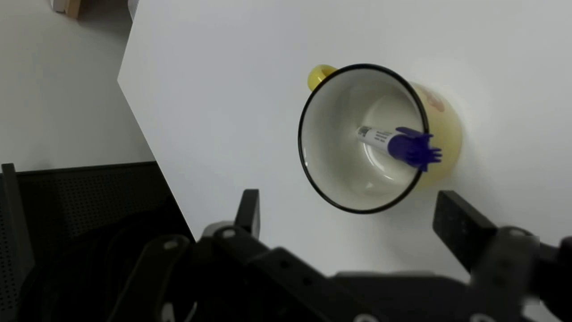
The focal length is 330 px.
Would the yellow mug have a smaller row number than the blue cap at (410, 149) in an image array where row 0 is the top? Yes
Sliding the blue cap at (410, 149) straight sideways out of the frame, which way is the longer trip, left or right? Left
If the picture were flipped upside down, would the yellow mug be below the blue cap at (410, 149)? Yes
